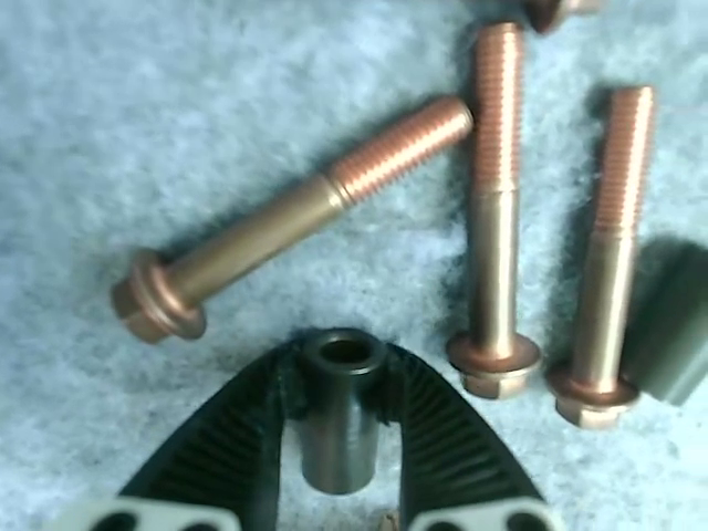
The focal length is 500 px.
Prompt: The point at (648, 299) to the black sleeve near (344, 410), how far in inches?
Response: 2.8 inches

Prompt: Tell me the distance from the viewpoint to the black sleeve near (344, 410). [inches]
Response: 3.9 inches

Prompt: Need depth of the point at (664, 292) from the camera. [inches]
Response: 4.3 inches

Prompt: In the actual world, the point at (231, 62) is how far from the point at (455, 337) in inches?
Response: 2.8 inches

